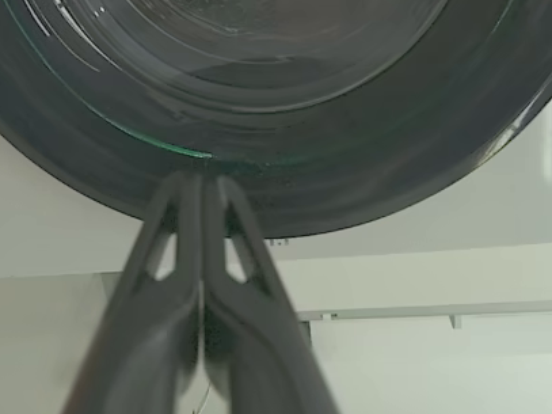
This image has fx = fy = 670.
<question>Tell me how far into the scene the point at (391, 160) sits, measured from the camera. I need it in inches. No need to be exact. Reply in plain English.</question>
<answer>That's 19 in.</answer>
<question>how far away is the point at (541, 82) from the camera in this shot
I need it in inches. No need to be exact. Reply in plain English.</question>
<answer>About 18 in from the camera.</answer>
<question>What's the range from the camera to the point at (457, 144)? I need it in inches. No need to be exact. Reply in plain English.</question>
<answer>Somewhere near 19 in.</answer>
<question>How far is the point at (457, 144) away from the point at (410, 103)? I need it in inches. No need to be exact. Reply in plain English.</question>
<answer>Looks like 2 in.</answer>
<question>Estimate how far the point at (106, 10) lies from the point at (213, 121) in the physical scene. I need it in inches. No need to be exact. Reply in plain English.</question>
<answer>My estimate is 4 in.</answer>
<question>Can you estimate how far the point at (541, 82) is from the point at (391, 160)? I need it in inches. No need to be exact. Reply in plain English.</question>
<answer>Best guess: 4 in.</answer>
